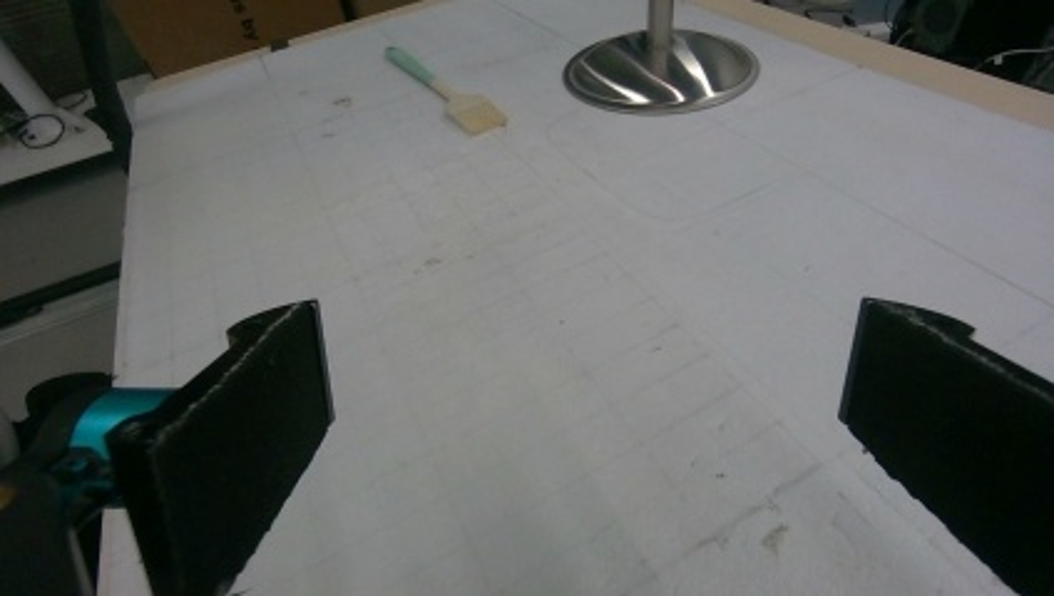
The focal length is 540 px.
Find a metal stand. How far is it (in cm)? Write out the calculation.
Pixel: (664, 68)
Endpoints: (575, 57), (751, 57)
Span in the image = 751 - 575 = 176 px
True span ~ 13.5 cm
Distance from the camera = focal length * true span / span in the image = 540 * 13.5 / 176 = 41.4 cm
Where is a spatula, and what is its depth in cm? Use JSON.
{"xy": [473, 112], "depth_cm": 39.7}
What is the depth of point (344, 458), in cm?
21.1
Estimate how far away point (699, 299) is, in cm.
24.6
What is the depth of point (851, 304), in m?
0.234
